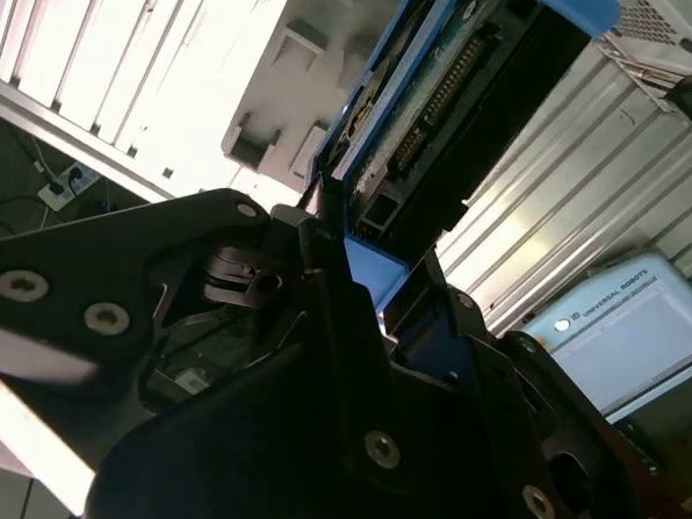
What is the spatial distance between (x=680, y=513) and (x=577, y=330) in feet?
1.597

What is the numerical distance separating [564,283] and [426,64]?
477 mm

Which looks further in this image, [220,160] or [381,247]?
[220,160]

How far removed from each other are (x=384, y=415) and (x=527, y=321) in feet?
1.685

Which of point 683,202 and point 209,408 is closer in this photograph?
point 209,408

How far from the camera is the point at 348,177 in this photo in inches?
6.29

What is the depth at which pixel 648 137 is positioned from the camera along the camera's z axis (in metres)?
0.455

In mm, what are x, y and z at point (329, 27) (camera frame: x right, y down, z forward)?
(-15, -202, 394)

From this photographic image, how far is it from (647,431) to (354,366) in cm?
228.1

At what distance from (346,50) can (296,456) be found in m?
0.399

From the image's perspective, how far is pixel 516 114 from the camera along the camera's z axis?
119mm

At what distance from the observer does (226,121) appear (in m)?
0.446

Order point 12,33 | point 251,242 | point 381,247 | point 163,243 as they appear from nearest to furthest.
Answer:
1. point 163,243
2. point 251,242
3. point 381,247
4. point 12,33

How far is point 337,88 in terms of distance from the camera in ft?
1.376

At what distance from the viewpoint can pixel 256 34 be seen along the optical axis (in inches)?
15.93

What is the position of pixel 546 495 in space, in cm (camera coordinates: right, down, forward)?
(3.3, 3.9, 7.6)

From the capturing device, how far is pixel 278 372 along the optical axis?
0.080 metres

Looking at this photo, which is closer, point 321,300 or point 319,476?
point 319,476

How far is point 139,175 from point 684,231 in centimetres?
59.7

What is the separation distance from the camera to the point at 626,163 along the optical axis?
46.8 cm

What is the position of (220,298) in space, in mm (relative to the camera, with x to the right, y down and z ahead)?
(-30, 9, 108)

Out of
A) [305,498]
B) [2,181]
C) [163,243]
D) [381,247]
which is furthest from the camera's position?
[2,181]

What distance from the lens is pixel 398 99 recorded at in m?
0.148
